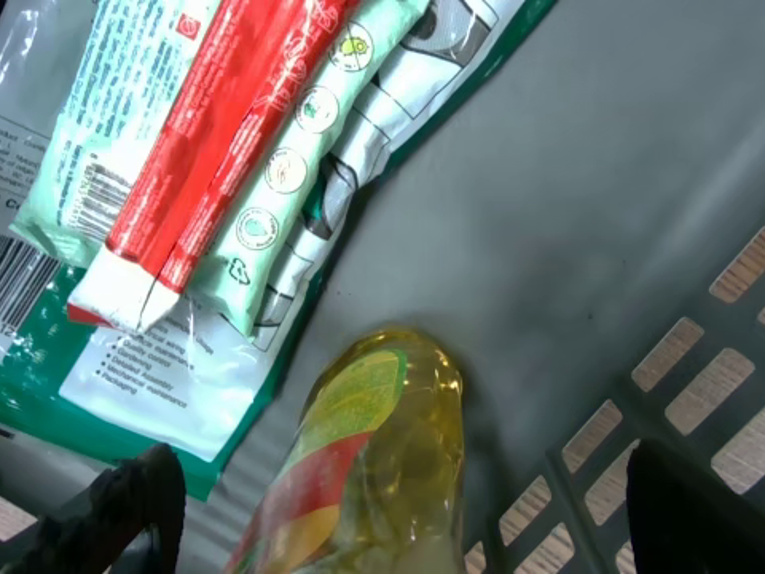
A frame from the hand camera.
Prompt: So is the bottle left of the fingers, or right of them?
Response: left

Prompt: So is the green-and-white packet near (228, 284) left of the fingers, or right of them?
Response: left

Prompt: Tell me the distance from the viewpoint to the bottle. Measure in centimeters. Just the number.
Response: 9.6

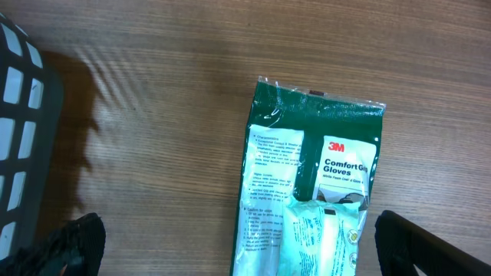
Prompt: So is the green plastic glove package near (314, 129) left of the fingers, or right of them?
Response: right

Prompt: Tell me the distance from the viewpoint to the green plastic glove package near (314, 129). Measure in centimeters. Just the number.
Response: 23.5

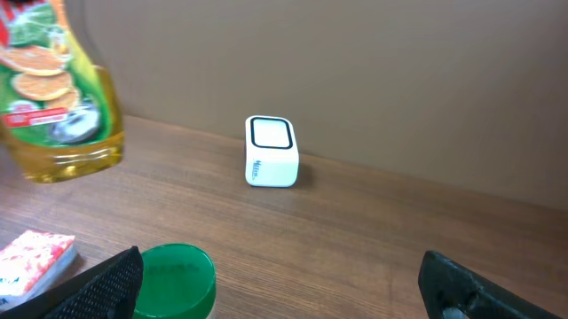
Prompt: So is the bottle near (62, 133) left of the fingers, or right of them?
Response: left

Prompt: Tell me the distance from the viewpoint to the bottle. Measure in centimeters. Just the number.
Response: 16.4

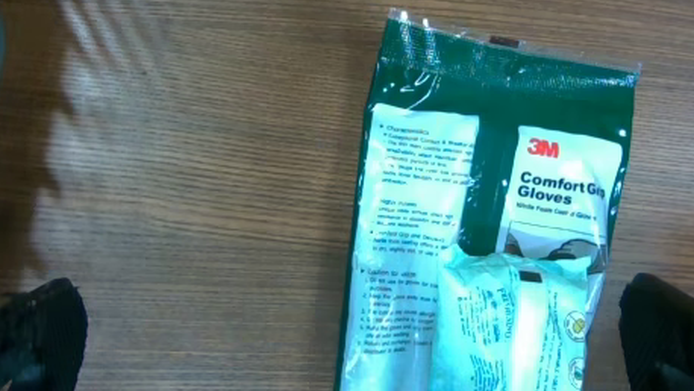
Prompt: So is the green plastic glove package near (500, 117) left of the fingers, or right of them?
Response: right

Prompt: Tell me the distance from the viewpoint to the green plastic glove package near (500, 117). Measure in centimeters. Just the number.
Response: 23.5

